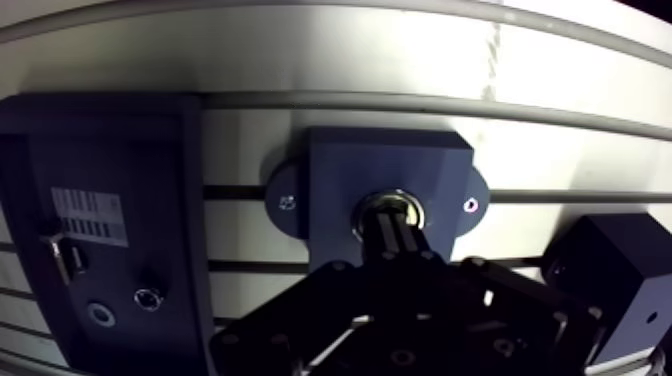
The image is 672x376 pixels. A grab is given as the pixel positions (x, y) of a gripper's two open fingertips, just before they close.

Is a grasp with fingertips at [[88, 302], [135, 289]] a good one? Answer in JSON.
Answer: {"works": false, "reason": "misses"}

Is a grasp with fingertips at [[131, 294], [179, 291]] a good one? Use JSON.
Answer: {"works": true}

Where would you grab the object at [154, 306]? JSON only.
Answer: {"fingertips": [[124, 274], [179, 303]]}

